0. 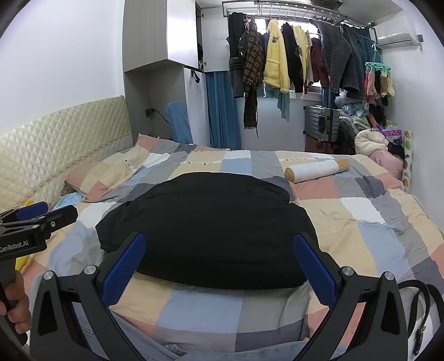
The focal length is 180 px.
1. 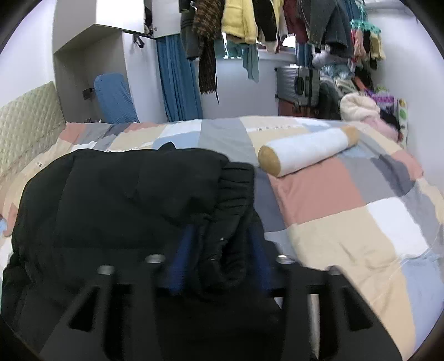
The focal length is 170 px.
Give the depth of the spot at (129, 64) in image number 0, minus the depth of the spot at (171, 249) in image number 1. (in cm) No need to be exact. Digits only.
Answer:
107
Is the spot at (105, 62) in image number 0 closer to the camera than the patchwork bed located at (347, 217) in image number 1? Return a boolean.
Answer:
False
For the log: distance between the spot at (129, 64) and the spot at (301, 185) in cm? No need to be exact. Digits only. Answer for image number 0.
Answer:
163
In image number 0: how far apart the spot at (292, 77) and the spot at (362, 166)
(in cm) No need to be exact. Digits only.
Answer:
89
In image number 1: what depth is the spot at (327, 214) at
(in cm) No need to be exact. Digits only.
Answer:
28
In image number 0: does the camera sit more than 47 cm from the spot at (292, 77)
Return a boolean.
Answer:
True
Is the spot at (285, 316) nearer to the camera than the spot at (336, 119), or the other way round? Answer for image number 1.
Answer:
spot at (285, 316)
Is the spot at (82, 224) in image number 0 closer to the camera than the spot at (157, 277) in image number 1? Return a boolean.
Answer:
False
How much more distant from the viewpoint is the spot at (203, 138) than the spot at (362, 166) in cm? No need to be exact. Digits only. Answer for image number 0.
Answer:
142
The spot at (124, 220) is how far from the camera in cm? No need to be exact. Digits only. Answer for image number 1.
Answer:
13
